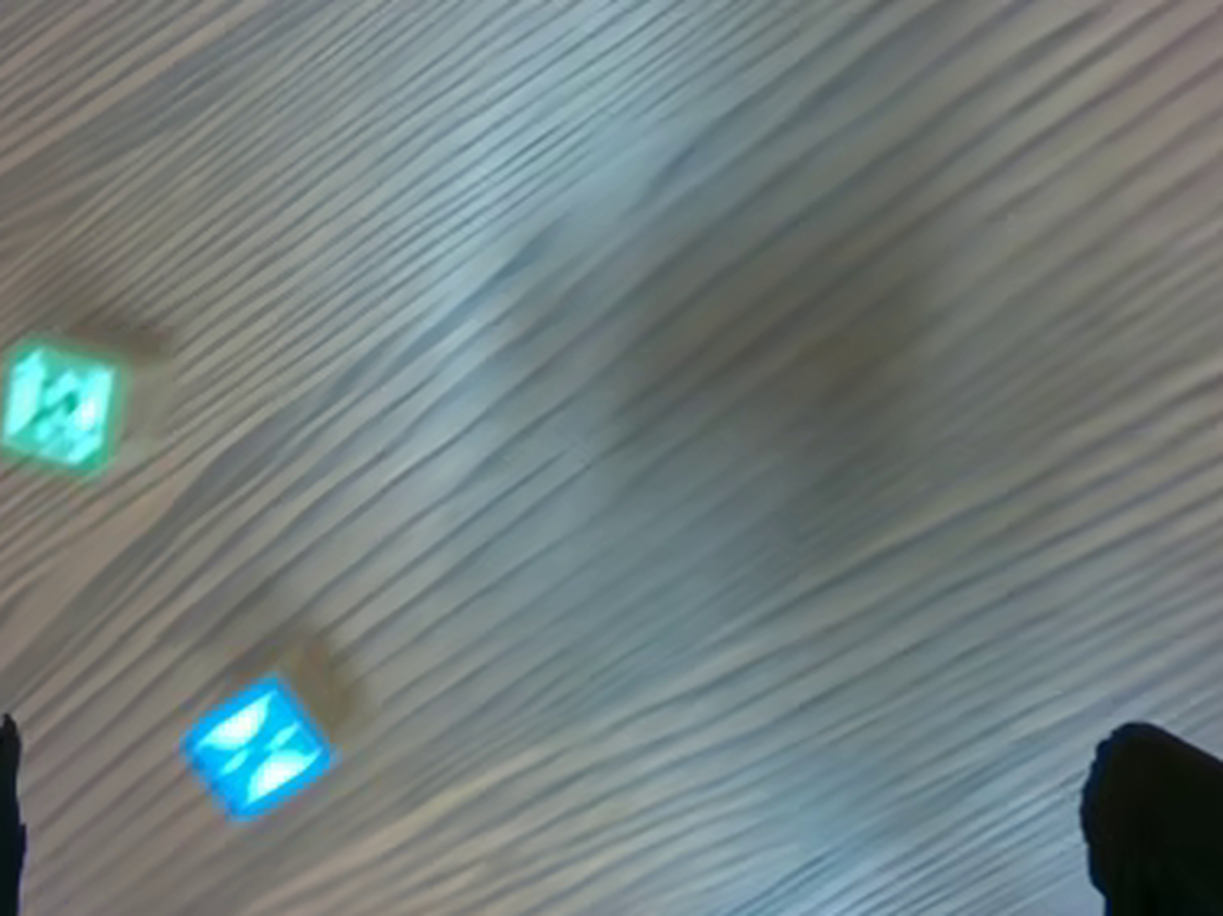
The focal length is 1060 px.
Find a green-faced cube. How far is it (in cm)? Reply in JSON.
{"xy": [79, 379], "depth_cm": 26.8}
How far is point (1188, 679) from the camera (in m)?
0.286
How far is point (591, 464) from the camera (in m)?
0.292
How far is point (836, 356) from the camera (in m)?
0.281
